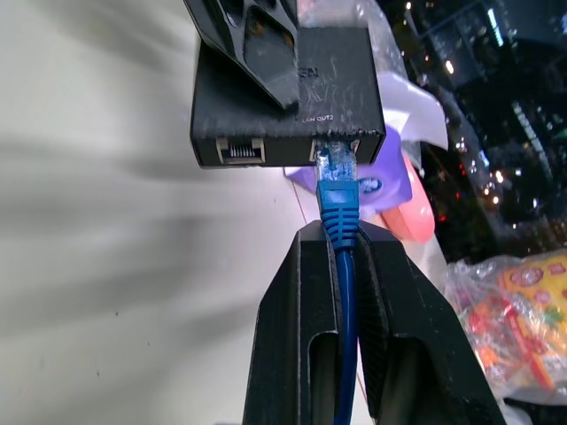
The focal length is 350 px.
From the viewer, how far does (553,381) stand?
0.379 meters

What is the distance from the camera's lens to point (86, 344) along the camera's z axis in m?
0.134

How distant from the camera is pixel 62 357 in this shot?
126 mm

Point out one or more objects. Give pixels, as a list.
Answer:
- blue Ethernet cable (339, 200)

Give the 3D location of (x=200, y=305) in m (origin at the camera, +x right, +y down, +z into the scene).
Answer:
(-0.041, 0.050, 0.186)

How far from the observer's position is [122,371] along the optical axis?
0.140 meters

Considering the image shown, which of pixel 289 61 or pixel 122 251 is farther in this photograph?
pixel 122 251

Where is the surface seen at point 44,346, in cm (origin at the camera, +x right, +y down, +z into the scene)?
(-8.3, 4.8, 12.3)

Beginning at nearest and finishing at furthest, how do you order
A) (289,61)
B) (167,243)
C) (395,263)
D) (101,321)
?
(395,263) → (289,61) → (101,321) → (167,243)

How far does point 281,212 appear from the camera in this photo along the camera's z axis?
0.975 ft

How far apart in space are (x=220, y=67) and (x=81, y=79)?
117 mm

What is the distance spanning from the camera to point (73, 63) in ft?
0.607

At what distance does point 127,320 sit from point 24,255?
4.7 centimetres

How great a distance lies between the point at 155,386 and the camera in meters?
0.149

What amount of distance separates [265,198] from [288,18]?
7.05 inches

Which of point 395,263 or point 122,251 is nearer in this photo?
point 395,263

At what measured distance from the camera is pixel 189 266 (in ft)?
0.627

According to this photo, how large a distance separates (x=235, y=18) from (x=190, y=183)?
0.130 m
